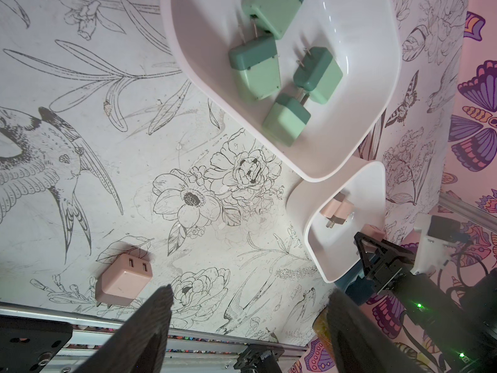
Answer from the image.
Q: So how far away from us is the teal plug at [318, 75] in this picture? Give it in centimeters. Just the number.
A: 23.3
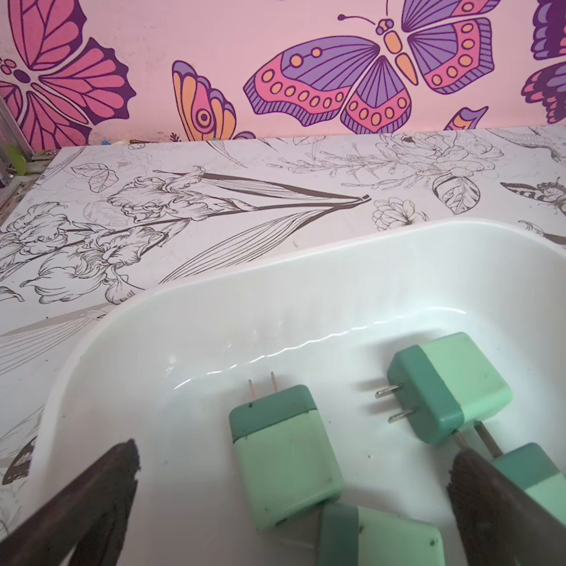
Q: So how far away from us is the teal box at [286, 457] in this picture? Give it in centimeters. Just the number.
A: 14.0
